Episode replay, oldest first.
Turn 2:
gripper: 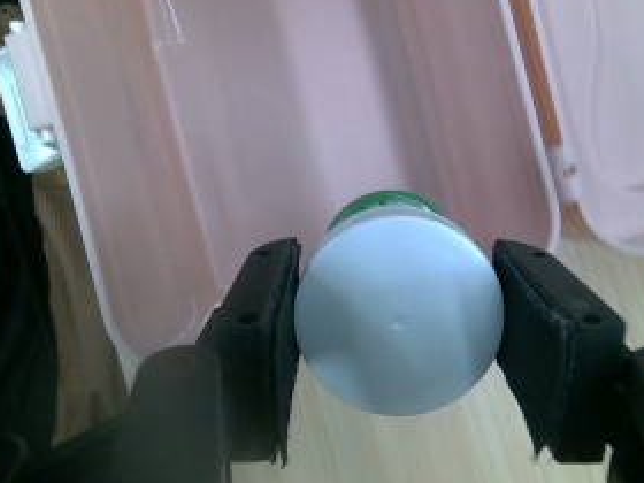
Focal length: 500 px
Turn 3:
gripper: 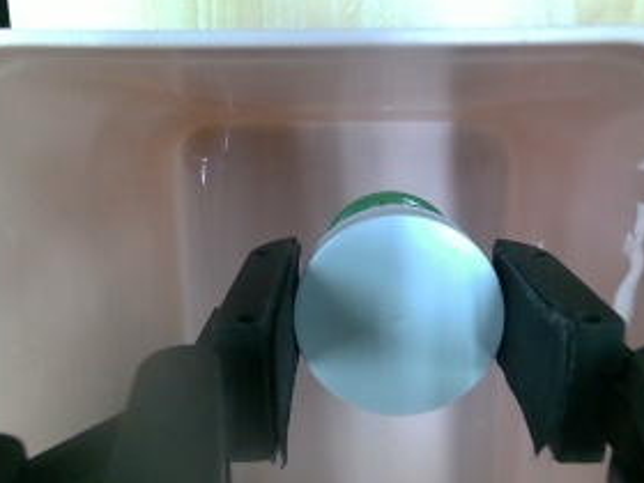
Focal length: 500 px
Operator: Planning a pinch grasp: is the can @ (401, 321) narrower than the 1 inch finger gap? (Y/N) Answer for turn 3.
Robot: N
